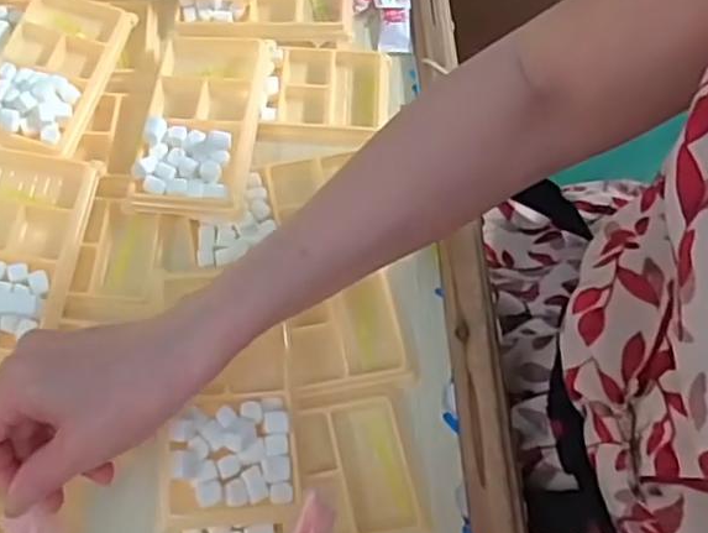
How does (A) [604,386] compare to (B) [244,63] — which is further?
(B) [244,63]

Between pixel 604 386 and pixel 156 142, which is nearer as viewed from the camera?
pixel 604 386

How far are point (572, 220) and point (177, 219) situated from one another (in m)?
0.27

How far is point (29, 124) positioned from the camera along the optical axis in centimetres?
43.2

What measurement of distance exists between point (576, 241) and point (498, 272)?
0.183 feet

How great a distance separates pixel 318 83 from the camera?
501 millimetres

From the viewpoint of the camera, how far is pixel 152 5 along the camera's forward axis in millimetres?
504

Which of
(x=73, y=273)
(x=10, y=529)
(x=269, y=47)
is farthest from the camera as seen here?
(x=269, y=47)

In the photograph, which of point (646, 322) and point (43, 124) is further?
point (43, 124)

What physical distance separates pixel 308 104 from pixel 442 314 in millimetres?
172

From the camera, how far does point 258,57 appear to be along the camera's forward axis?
472mm

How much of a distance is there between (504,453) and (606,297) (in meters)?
0.10

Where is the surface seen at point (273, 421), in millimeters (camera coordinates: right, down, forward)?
(-43, 79, 377)

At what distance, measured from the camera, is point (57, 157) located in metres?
0.43

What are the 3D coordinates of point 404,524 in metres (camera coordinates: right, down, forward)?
(0.024, 0.132, 0.395)

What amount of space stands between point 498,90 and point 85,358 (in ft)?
0.76

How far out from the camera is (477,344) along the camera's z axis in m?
0.43

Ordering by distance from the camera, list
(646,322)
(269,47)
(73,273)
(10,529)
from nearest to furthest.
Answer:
1. (10,529)
2. (646,322)
3. (73,273)
4. (269,47)

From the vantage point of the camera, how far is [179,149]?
44.1 cm

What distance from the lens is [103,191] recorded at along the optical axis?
1.461 feet

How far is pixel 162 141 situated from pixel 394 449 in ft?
0.76

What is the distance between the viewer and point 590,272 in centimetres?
39.1

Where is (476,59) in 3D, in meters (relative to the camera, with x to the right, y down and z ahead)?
(0.062, -0.107, 0.370)
